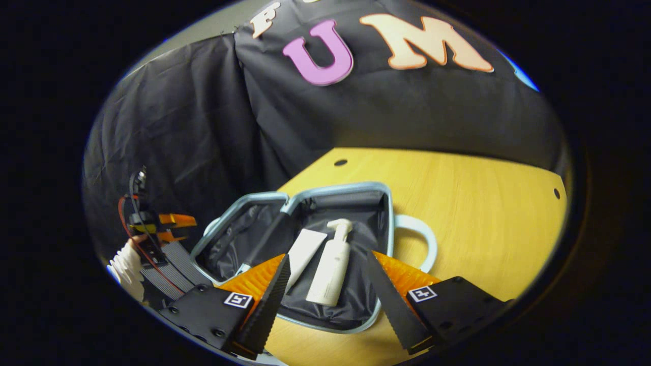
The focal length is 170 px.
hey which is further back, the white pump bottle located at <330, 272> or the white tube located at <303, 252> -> The white tube
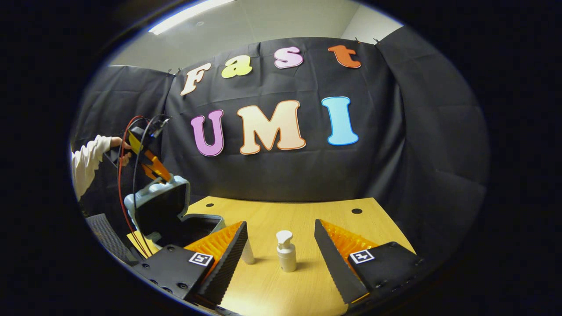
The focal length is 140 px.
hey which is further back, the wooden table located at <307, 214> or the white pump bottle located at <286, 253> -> The wooden table
